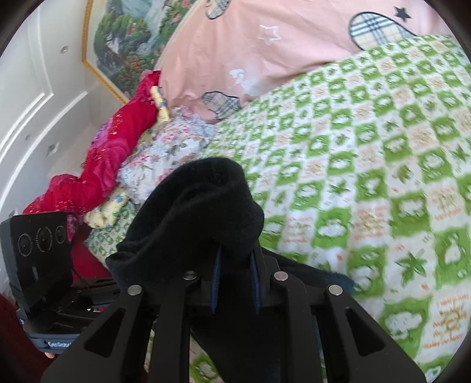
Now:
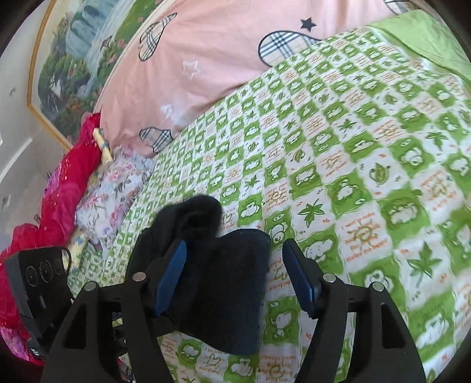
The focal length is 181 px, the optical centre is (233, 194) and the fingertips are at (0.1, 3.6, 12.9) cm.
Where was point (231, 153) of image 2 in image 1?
[313, 141]
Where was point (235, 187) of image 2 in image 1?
[315, 189]
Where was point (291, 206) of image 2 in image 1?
[389, 246]
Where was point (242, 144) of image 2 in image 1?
[328, 133]
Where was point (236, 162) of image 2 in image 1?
[319, 154]
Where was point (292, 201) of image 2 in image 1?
[392, 239]
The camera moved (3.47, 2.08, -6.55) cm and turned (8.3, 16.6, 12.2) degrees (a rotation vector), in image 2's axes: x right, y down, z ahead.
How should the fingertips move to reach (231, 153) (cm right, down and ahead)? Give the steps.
Same point in image 1: (313, 141)
Lens distortion: too large to triangulate
Depth by eye: about 36.5 cm
Right of the camera = (x - centre x) * depth / focal length = (231 - 233) * 36.5 / 181 = -0.4 cm
Down from the camera = (y - centre y) * depth / focal length = (153 - 194) * 36.5 / 181 = -8.3 cm
Offset = (right, down, depth) - fingertips = (-0.4, -8.3, 36.5) - (0.1, 3.6, 12.9) = (-0.5, -11.9, 23.6) cm
Between the fingers? no
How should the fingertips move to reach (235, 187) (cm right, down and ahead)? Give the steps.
Same point in image 1: (315, 189)
Lens distortion: too large to triangulate
Depth by eye: about 29.2 cm
Right of the camera = (x - centre x) * depth / focal length = (235 - 233) * 29.2 / 181 = 0.3 cm
Down from the camera = (y - centre y) * depth / focal length = (187 - 194) * 29.2 / 181 = -1.1 cm
Offset = (right, down, depth) - fingertips = (0.3, -1.1, 29.2) - (0.1, 3.6, 12.9) = (0.2, -4.7, 16.3) cm
Between the fingers? no
